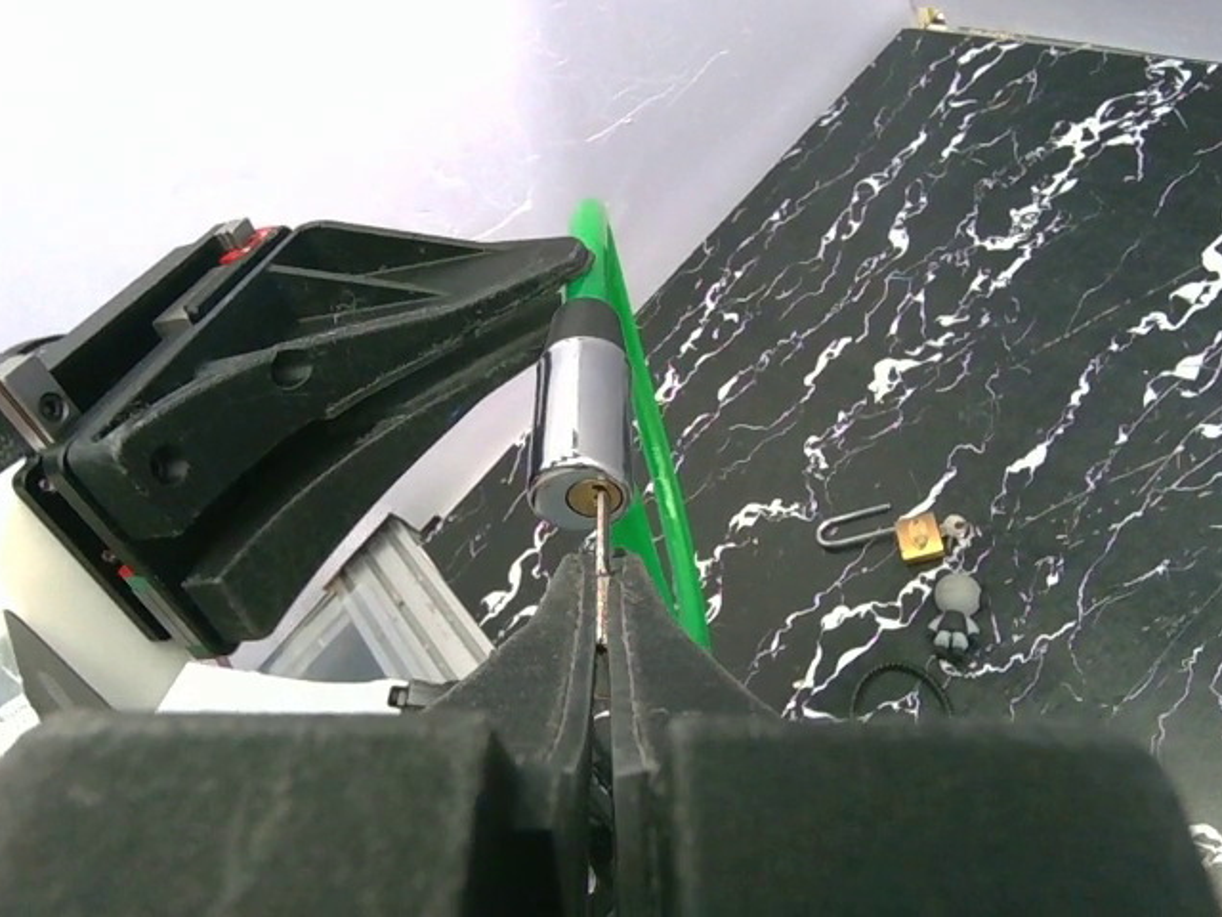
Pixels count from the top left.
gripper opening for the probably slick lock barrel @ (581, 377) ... 1.9 centimeters
